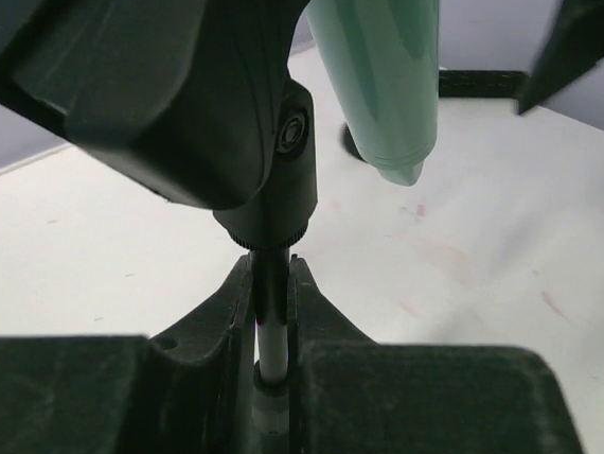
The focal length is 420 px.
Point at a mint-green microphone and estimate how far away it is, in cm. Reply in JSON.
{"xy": [373, 24], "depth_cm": 9.6}
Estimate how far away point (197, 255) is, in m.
0.423
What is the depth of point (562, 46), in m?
0.231
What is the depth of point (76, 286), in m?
0.394
